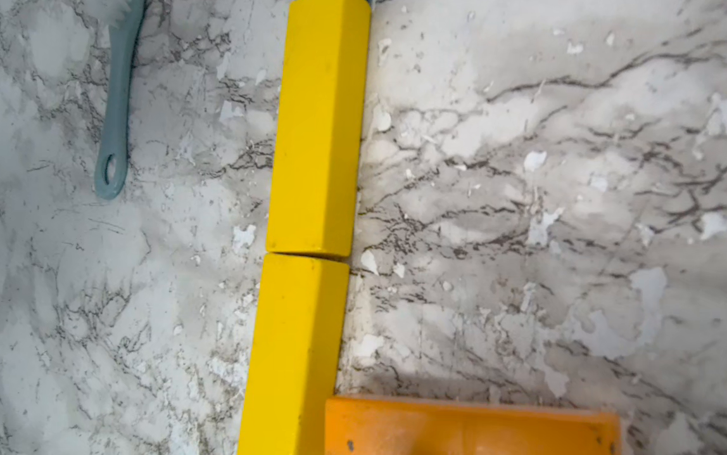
Operator: Quick one: depth of the spot at pixel x=467, y=9? A rough figure will do.
Robot: 0.15 m
Operator: Camera distance of the spot at pixel x=202, y=253? A rough figure will do.
Robot: 0.22 m
Operator: Estimate the camera's range to the spot at pixel x=88, y=234. A rough figure will do.
Robot: 0.30 m
Operator: Next, the distance between the spot at pixel x=71, y=447 and the spot at pixel x=467, y=9. A rough figure will do.
Robot: 0.30 m
Operator: Find the depth of the spot at pixel x=71, y=447. A rough figure will do.
Robot: 0.27 m
